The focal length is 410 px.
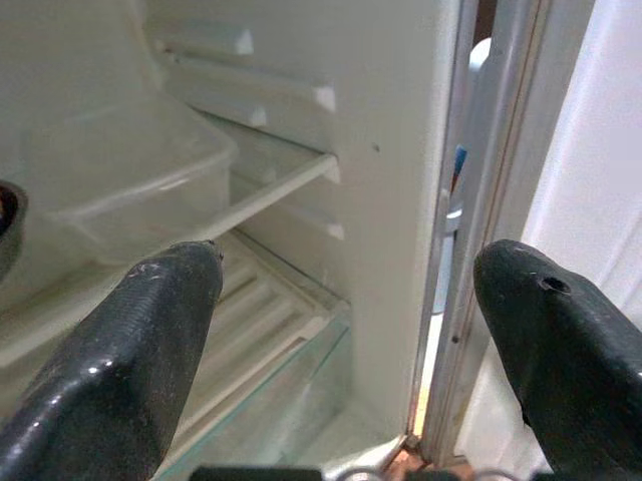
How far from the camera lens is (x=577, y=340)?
65mm

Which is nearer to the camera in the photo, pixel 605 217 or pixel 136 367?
pixel 136 367

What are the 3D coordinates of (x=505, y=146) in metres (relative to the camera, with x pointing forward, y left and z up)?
(0.251, -0.111, 0.058)

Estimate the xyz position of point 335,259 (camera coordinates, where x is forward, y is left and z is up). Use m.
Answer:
(0.436, -0.012, -0.020)

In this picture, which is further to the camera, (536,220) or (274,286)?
(274,286)

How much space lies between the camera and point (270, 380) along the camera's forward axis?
40.3 centimetres

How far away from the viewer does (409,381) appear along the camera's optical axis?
19.08 inches

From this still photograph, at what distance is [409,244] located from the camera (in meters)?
0.35

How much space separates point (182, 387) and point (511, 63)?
0.749 feet

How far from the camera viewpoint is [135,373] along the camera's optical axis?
0.197 feet

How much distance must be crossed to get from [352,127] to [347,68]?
0.04 meters

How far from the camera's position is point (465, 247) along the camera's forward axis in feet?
1.04

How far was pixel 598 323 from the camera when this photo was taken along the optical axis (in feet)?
0.21

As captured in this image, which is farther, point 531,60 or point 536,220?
point 536,220

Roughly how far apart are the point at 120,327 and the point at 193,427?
0.35 metres

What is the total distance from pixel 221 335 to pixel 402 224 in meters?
0.23

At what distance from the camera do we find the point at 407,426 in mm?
560

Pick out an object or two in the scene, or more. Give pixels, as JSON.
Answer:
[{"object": "clear glass shelf", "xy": [271, 330]}]
